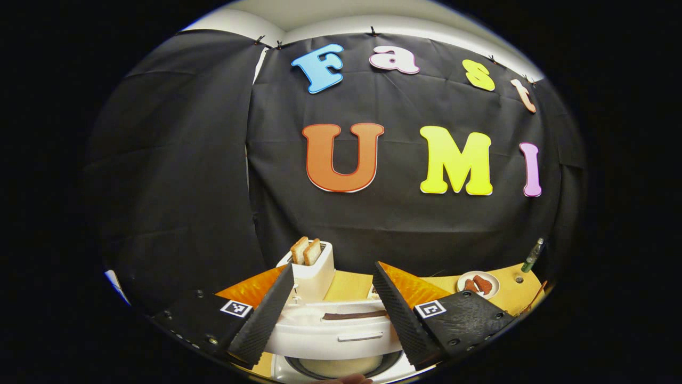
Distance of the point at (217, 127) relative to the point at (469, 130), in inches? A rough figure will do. The direct distance between the point at (469, 130) and the point at (217, 127) works out to 42 inches.
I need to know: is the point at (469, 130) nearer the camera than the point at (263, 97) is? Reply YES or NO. YES
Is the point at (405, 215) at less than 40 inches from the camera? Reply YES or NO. YES
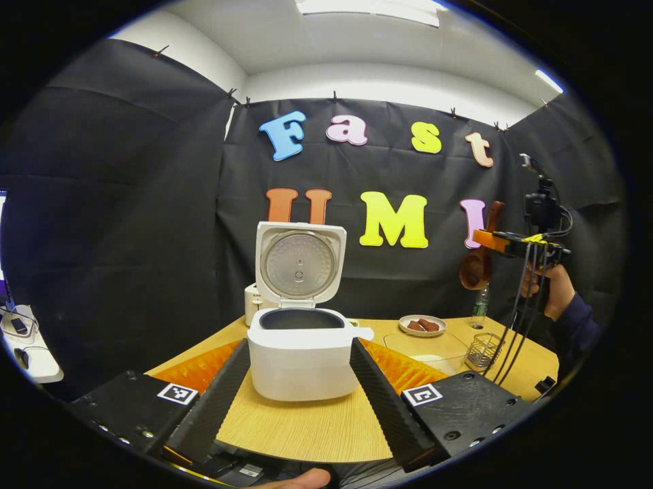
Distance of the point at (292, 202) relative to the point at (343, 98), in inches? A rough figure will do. The direct distance between the point at (343, 98) and the point at (292, 202) works out to 33 inches.
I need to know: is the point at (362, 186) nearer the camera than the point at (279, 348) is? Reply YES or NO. NO
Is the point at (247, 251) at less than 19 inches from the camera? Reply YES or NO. NO
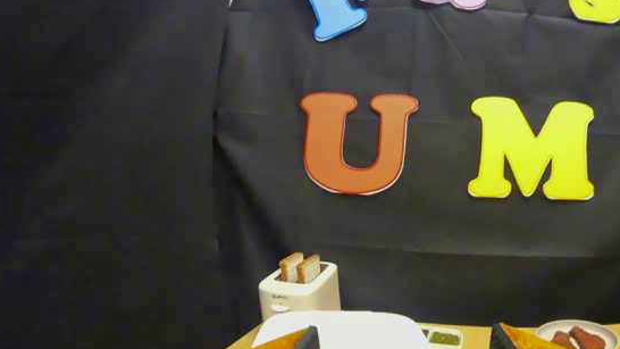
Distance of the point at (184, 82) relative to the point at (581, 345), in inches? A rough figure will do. The direct distance between the point at (581, 345) and the point at (184, 82) works out to 49 inches.
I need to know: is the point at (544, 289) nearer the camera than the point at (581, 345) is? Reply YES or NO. NO
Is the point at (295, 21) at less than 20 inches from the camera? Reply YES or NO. NO
